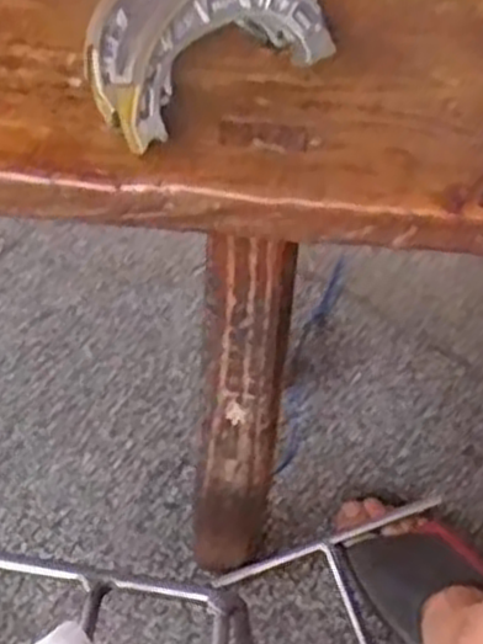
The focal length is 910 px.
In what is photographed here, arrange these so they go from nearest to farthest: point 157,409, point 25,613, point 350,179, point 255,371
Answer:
point 350,179 → point 255,371 → point 25,613 → point 157,409

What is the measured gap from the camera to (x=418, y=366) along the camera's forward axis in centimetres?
84.0

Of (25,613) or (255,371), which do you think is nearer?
(255,371)

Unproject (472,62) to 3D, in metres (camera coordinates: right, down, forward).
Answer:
(0.104, -0.115, 0.434)

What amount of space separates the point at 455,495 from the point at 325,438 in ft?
0.390

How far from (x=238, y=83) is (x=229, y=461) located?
9.57 inches

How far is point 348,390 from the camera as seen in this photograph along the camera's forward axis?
818mm

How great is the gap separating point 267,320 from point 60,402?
14.73 inches

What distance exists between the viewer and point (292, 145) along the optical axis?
404 millimetres

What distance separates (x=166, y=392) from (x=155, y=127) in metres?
0.440

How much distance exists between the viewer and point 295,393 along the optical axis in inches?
32.09

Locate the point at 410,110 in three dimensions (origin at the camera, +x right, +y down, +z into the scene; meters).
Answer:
(0.074, -0.092, 0.420)

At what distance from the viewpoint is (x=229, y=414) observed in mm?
526

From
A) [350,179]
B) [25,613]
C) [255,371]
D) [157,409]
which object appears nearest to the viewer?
[350,179]

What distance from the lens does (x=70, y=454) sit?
2.492 feet

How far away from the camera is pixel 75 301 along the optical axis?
857mm

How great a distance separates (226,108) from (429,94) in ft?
0.299

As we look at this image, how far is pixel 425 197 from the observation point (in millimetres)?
387

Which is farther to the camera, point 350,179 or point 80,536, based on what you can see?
point 80,536

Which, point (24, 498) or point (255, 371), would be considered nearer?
point (255, 371)

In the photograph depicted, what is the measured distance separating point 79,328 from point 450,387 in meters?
0.345

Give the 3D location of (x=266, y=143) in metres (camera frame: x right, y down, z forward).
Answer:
(0.010, -0.075, 0.403)

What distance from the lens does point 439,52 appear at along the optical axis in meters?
0.441
